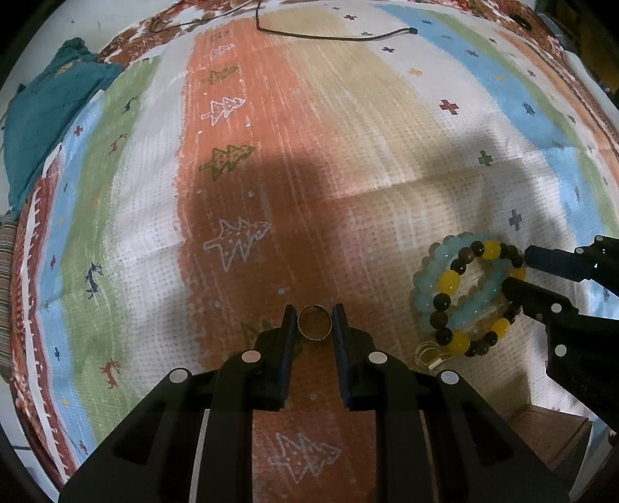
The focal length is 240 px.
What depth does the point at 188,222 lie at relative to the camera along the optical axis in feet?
0.459

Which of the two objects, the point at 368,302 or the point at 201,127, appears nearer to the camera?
the point at 368,302

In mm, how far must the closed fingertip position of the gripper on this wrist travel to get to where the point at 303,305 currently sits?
11

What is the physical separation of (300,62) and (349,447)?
314mm

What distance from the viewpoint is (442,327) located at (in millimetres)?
108

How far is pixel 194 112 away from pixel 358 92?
0.148 m

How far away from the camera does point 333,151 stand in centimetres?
14.9

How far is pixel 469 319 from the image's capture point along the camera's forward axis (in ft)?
0.378

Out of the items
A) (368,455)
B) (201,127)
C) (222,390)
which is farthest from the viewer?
(201,127)

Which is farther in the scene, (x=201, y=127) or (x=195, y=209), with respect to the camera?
(x=201, y=127)

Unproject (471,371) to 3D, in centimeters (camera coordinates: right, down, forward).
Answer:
(9.5, 6.9, 10.7)

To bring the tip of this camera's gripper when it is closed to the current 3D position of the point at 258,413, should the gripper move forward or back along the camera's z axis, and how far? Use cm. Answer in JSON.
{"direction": "back", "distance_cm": 2.3}

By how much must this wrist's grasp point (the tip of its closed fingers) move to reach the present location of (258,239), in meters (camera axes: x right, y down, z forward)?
(-0.032, -0.044, 0.003)

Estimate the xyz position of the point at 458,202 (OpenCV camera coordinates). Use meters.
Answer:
(0.095, -0.035, 0.133)

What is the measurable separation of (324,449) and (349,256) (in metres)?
0.112

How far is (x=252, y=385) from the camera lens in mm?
69

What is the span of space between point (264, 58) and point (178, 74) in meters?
0.119

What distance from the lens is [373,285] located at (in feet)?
0.412

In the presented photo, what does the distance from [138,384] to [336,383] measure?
13.7 cm

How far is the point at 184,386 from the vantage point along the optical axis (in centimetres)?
6.0

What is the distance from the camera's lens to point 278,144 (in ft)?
0.502

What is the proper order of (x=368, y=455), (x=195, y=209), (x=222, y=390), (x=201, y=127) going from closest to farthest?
(x=222, y=390), (x=368, y=455), (x=195, y=209), (x=201, y=127)

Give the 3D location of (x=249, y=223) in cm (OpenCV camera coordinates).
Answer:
(-3.8, -1.9, 13.7)

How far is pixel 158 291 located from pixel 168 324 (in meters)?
0.023

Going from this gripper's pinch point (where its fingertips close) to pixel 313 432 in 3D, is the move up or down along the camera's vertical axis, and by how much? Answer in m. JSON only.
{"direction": "down", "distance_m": 0.061}

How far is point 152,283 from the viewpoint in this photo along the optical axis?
0.132 metres

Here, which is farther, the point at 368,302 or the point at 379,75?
the point at 379,75
